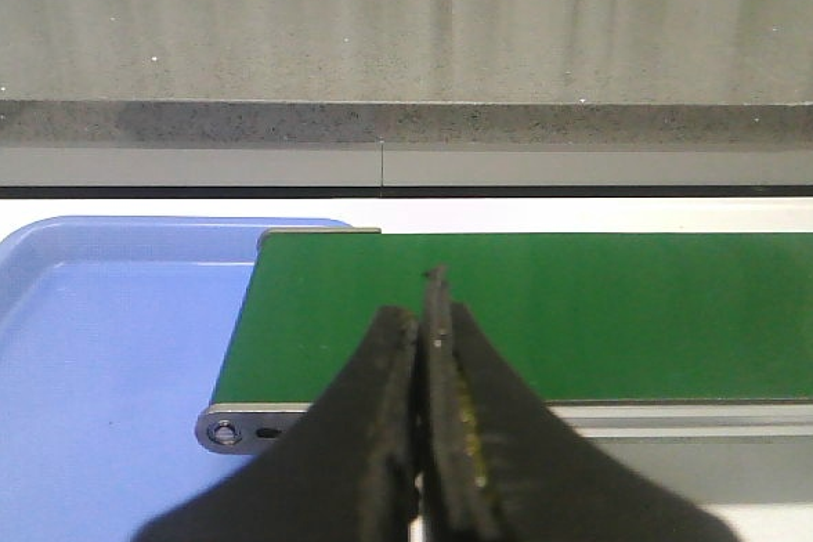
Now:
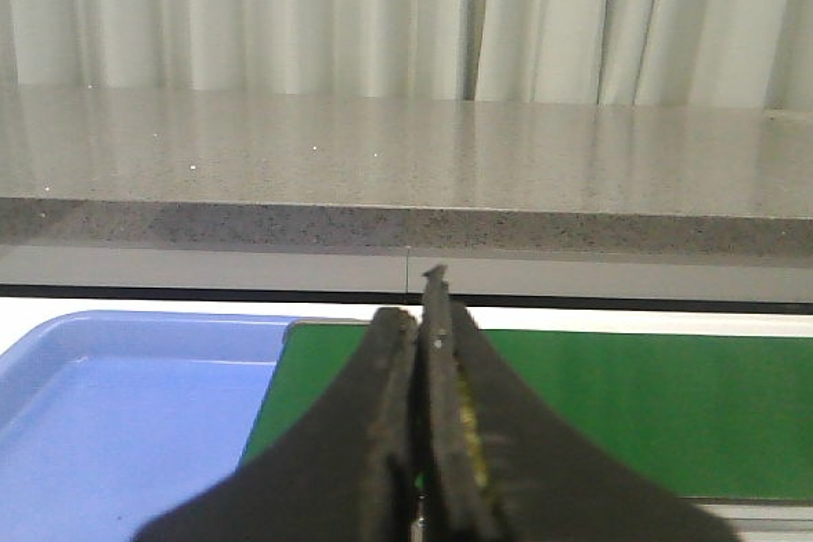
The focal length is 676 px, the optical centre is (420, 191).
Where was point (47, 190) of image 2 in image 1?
[3, 89]
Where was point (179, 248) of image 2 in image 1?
[147, 147]
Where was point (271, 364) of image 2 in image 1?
[247, 266]
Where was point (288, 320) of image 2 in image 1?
[262, 223]
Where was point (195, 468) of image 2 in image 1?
[181, 371]
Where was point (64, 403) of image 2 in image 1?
[47, 310]
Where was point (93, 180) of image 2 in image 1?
[50, 76]
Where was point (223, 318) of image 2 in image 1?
[198, 221]
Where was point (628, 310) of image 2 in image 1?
[599, 197]
